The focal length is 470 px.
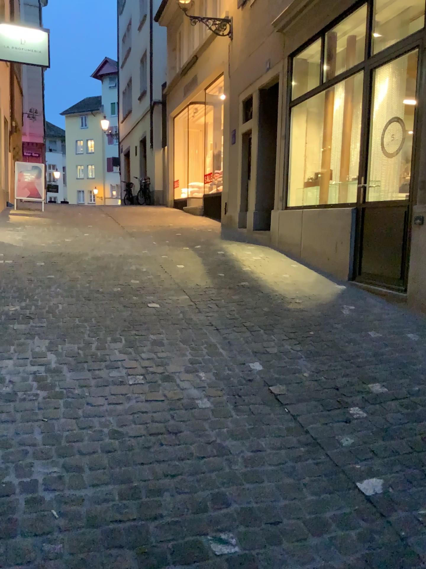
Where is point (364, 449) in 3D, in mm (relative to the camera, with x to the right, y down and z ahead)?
(733, 823, 2266)

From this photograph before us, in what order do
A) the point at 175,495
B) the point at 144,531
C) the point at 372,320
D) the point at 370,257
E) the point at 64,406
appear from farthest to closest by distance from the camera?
the point at 370,257 > the point at 372,320 > the point at 64,406 > the point at 175,495 > the point at 144,531

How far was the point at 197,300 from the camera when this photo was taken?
4504 mm

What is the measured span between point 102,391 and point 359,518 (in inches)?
57.4

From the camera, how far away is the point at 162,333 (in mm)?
3557

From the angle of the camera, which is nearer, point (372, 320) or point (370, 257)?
point (372, 320)

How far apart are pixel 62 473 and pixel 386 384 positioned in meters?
1.96

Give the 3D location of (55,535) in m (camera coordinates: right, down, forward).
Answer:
(-0.53, 0.87, 1.60)

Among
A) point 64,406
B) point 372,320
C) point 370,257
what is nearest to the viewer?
point 64,406

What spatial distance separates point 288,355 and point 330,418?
32.1 inches

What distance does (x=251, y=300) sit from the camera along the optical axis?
15.0 feet

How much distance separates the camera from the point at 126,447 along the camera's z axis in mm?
2121

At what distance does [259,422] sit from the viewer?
2.45 metres

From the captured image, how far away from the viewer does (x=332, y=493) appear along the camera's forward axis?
6.38 feet

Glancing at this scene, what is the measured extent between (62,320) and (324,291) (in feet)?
8.77

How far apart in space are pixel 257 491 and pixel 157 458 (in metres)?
0.46

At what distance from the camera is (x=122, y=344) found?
3279mm

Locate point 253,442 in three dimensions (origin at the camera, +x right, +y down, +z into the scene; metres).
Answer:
(0.20, 0.79, 2.26)

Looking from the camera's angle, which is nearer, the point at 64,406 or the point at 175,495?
the point at 175,495

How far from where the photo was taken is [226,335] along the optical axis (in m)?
3.62

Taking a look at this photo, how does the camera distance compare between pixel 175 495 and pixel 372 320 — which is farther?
pixel 372 320

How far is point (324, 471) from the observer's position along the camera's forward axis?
2.09 meters

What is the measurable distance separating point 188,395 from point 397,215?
9.85 feet
